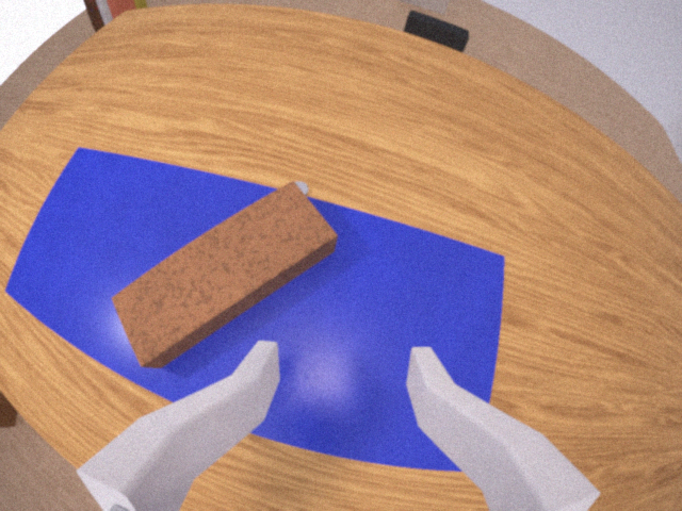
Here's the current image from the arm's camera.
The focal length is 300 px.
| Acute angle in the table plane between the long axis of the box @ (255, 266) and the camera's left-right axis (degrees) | 37° |
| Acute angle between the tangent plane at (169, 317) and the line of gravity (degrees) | 90° |
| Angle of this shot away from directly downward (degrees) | 22° |
